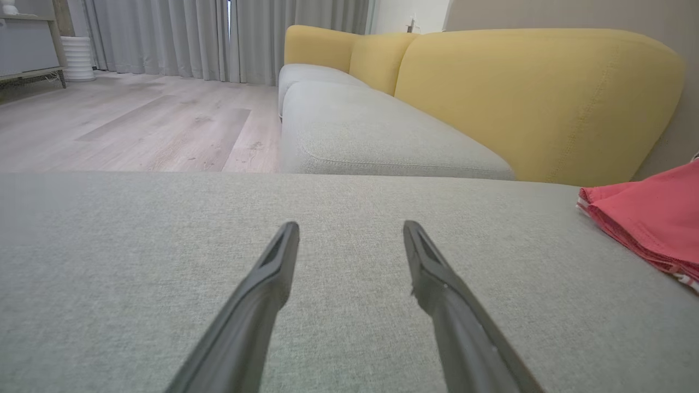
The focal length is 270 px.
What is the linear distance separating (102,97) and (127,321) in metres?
2.57

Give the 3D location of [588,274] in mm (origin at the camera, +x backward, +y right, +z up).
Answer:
(-230, 214, -59)

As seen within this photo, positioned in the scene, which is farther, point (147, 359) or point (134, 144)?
point (134, 144)

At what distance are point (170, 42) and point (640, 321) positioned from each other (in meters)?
3.93

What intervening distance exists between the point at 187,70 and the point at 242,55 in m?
0.64

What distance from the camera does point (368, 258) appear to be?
0.684 feet

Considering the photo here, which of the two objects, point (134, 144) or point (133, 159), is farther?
point (134, 144)

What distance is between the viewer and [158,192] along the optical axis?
0.27m

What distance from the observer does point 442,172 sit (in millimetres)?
583

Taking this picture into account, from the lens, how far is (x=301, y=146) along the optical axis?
584 millimetres

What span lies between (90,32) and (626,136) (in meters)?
4.24

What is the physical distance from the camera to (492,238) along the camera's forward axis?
0.26 m

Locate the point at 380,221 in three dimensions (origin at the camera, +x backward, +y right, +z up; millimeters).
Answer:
(-256, 30, -13)

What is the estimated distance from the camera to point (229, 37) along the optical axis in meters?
2.93

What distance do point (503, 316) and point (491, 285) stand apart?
27 millimetres

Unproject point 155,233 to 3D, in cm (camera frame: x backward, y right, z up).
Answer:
(-20.4, -15.0, -2.0)

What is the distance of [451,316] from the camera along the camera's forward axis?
67 mm

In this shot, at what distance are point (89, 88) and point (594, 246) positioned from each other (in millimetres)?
3155

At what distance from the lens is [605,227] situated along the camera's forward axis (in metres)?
0.31

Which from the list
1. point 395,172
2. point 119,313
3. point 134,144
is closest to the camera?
point 119,313

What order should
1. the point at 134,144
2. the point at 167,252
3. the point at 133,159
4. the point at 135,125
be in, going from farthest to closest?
the point at 135,125, the point at 134,144, the point at 133,159, the point at 167,252

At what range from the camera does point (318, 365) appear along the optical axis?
0.14 metres

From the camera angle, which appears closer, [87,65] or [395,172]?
[395,172]
